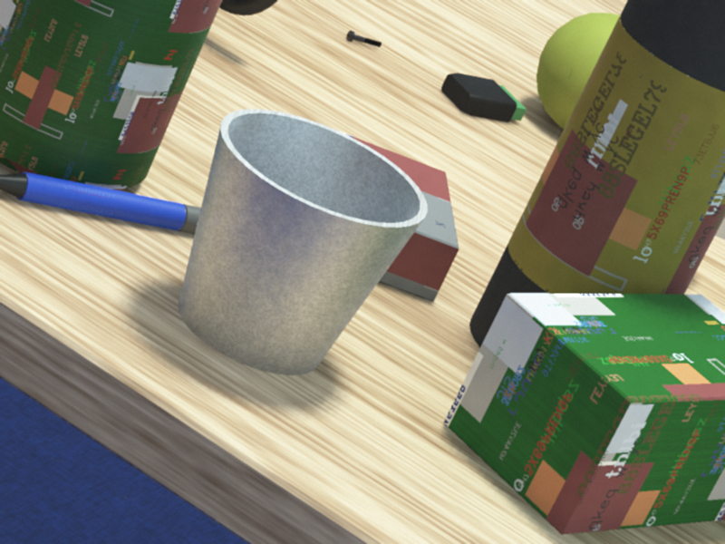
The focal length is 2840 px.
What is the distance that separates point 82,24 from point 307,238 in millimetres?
143

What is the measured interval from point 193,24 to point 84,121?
0.059 m

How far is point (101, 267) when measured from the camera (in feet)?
3.648

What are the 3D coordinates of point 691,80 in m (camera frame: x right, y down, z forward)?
(0.131, -0.076, 1.125)

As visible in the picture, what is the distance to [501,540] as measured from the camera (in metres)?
1.049

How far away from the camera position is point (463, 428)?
110.8cm

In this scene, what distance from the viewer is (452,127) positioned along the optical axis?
142.3 cm

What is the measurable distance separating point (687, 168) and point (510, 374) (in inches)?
4.72

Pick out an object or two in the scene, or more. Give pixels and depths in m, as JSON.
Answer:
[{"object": "bolt", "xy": [362, 39], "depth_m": 1.473}, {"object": "plug", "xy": [482, 98], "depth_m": 1.444}]

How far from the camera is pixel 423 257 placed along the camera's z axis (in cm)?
120.8

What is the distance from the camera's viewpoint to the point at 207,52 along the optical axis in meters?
1.372

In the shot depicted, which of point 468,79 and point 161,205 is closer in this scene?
point 161,205

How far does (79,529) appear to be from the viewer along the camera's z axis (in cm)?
237.2

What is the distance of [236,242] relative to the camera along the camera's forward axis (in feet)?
3.503

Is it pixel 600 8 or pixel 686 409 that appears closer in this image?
pixel 686 409

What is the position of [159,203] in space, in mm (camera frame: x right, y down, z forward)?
(-83, -28, 1161)

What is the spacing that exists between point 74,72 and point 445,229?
183mm

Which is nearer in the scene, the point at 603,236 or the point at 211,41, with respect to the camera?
the point at 603,236
